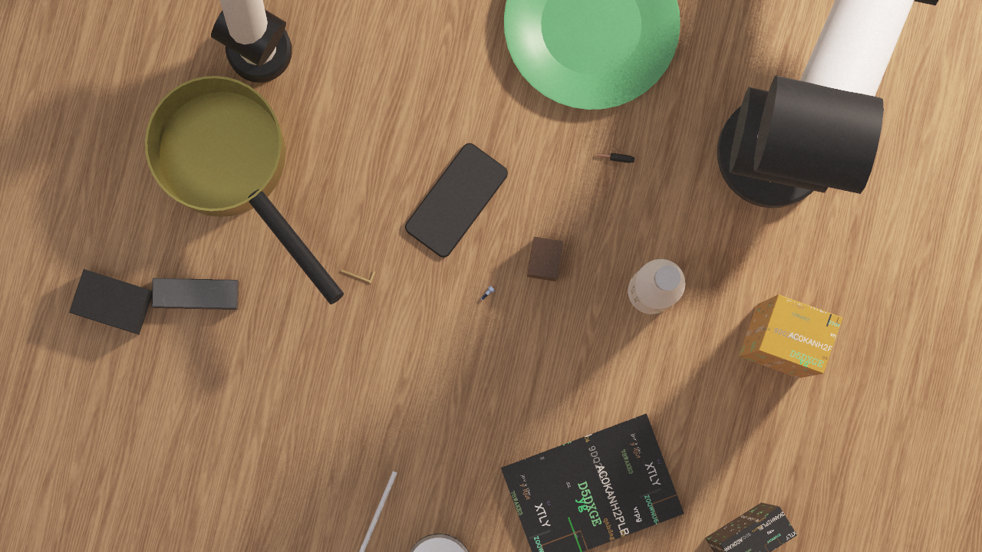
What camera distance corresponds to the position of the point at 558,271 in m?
2.813

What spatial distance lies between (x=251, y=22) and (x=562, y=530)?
75.4cm

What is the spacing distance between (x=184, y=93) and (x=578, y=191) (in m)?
0.518

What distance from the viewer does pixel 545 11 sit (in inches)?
111.57

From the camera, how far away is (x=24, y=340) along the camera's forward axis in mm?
2798

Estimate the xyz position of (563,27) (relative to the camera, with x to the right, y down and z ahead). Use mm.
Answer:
(94, -323, 2833)

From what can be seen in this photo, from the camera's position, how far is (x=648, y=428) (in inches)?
109.65

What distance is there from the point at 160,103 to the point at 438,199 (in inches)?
14.70

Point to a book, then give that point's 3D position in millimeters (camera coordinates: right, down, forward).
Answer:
[593, 489], at (130, 272, 2779)

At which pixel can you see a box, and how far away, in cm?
(753,531), 262.7 cm

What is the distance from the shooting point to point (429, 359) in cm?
280.3

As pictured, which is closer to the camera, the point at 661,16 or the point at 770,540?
the point at 770,540

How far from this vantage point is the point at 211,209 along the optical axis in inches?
107.01

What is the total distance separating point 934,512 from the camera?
2.796 metres

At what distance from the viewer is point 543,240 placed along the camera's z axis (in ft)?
9.084

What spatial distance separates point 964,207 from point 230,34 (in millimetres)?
966

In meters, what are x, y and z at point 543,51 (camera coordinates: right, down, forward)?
(0.068, -0.290, 2.828)
